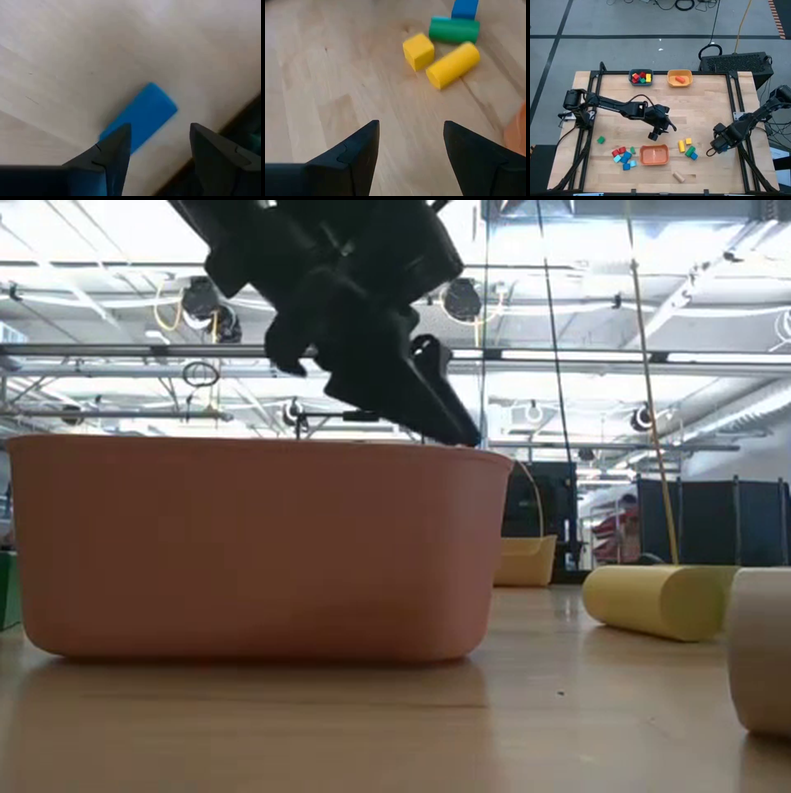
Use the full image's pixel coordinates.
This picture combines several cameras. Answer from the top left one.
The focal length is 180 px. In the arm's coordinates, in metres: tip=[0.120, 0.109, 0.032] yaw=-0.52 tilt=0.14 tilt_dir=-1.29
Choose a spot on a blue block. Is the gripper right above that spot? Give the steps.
Blue block: pixel (139, 118)
Where the gripper would land: (156, 111)
Error right in the picture ≈ -0.013 m
Error up in the picture ≈ -0.005 m
Picture right, in the arm's axes = (cos(yaw), sin(yaw)) = (cos(-0.52), sin(-0.52)) = (0.868, -0.497)
Picture up, in the arm's axes = (-sin(yaw), cos(yaw)) = (0.497, 0.868)
Move = error right × picture right + error up × picture up = -0.013 × (0.868, -0.497) + (-0.005) × (0.497, 0.868) = (-0.014, 0.002) m
Goal = tip + move = (0.120, 0.109) + (-0.014, 0.002) = (0.106, 0.111) m
Distance to move = √((-0.014)² + 0.002²) = 0.014 m
Lined up (within 0.02 m)? 0.014 < 0.02, so yes
